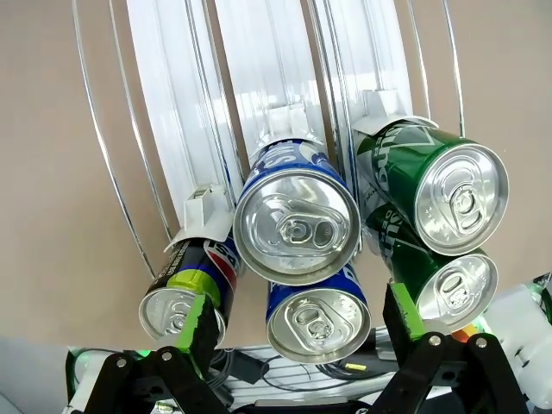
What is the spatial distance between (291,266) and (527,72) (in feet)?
1.007

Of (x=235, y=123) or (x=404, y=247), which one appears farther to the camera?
(x=235, y=123)

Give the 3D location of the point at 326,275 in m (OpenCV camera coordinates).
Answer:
(0.021, 0.027, 0.129)

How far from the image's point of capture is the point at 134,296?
0.314 metres

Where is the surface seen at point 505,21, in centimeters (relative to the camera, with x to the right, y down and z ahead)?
(22.1, -18.1, 19.9)

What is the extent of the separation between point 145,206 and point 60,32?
19.2 cm

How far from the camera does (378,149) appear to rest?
173mm

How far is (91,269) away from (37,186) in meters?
0.110

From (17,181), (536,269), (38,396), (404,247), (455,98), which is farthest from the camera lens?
(38,396)

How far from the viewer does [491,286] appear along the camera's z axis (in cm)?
13.4

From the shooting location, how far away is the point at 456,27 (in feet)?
0.679

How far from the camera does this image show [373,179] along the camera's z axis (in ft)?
0.613

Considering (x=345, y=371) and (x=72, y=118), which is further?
(x=345, y=371)

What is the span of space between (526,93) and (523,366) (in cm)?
42.4

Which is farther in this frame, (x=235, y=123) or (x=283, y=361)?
(x=283, y=361)

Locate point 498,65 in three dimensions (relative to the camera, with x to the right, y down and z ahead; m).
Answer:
(0.210, -0.137, 0.217)

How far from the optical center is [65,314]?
33.3 cm

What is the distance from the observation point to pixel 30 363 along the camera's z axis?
1.720m

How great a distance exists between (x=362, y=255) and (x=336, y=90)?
155 mm

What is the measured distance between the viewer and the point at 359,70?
0.224 meters

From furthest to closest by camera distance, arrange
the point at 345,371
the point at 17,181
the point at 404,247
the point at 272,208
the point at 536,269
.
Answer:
the point at 345,371
the point at 536,269
the point at 17,181
the point at 404,247
the point at 272,208

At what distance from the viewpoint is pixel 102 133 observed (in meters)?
0.246

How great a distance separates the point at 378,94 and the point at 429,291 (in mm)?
132
